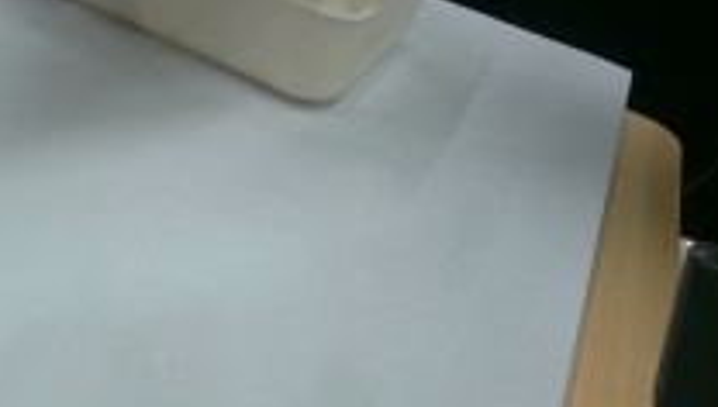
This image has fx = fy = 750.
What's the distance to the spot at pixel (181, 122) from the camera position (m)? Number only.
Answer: 0.324
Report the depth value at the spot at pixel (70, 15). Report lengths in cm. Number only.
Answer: 36.8
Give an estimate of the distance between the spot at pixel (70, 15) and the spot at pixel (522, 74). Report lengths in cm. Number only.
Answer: 26.2
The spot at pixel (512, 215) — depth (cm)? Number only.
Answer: 34.7
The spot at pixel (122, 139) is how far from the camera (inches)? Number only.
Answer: 11.9
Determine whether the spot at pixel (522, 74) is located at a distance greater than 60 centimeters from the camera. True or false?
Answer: False
